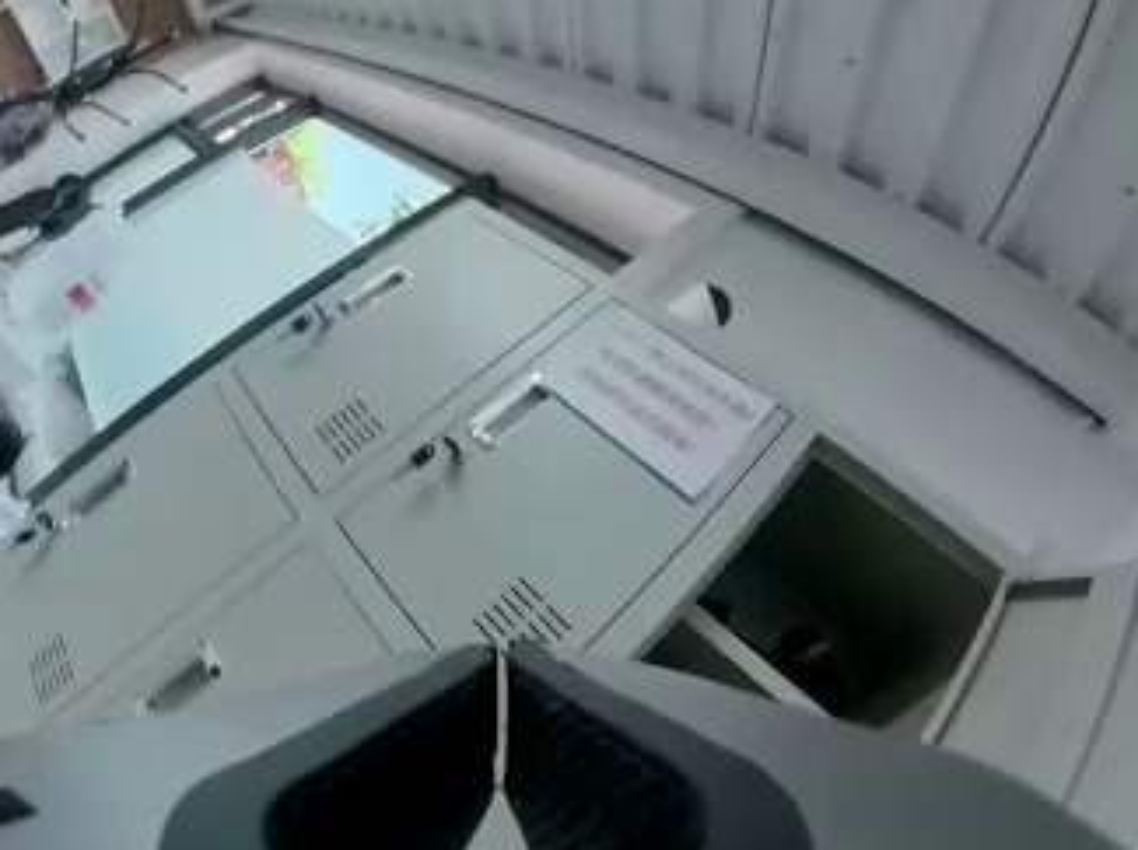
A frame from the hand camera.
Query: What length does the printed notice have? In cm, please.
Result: 24.7 centimeters
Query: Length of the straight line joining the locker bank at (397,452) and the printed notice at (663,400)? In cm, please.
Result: 29.4 centimeters
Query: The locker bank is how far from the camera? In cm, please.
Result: 56.3 centimeters
